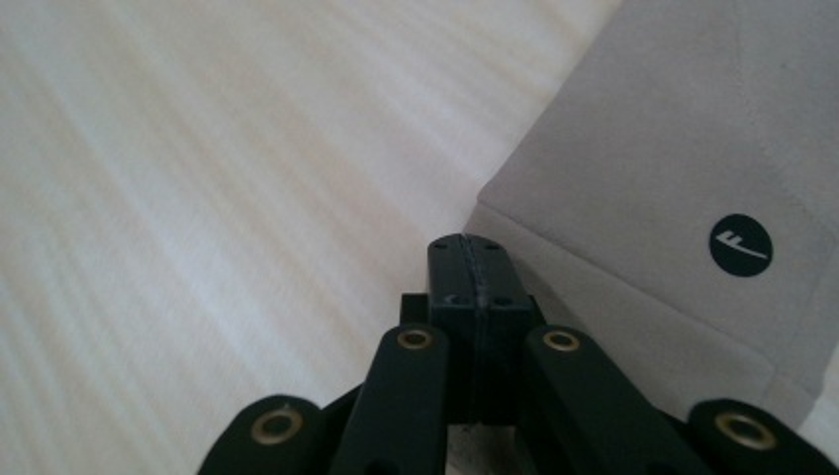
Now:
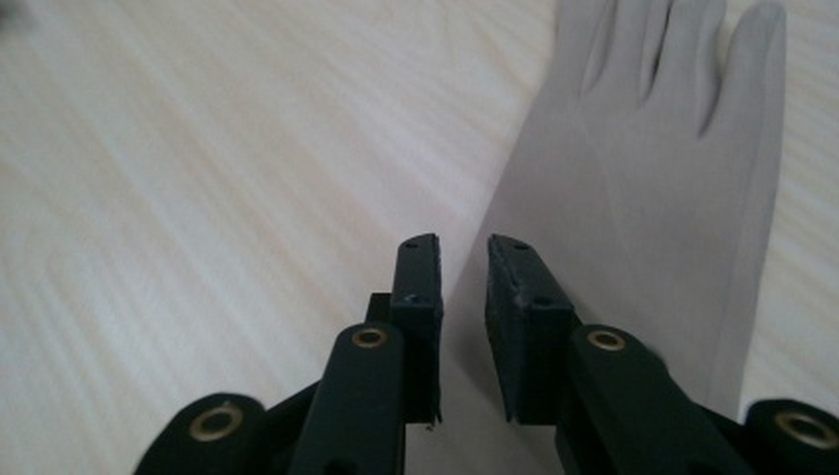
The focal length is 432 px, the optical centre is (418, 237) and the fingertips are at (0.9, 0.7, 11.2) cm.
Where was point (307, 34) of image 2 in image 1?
out of view
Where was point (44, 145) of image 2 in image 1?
out of view
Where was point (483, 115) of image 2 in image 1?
[513, 59]
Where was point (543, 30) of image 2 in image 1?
out of view
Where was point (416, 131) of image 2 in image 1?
[430, 81]
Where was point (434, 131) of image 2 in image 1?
[452, 80]
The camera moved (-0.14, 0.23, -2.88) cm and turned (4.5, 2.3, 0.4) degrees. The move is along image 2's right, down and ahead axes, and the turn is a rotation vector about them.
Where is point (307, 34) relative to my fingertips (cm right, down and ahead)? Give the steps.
Match in image 1: out of view, so can't triangulate
Estimated depth: about 19.0 cm
Right of the camera = (x - centre x) * depth / focal length = (307 - 418) * 19.0 / 432 = -4.9 cm
Down from the camera = (y - centre y) * depth / focal length = (34 - 237) * 19.0 / 432 = -8.9 cm
From the fingertips = (right, down, depth) - fingertips = (-4.9, -8.9, 19.0) - (0.9, 0.7, 11.2) = (-5.8, -9.6, 7.8) cm
Would the fingertips close on that exact spot? no
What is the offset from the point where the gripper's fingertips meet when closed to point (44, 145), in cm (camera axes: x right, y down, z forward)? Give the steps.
Match in image 1: out of view, so can't triangulate
Estimated depth: about 17.5 cm
Right of the camera: about -15.3 cm
Down from the camera: about -3.8 cm
From the fingertips = (right, down, depth) - fingertips = (-15.3, -3.8, 17.5) - (0.9, 0.7, 11.2) = (-16.2, -4.5, 6.3) cm
Would the fingertips close on that exact spot? no
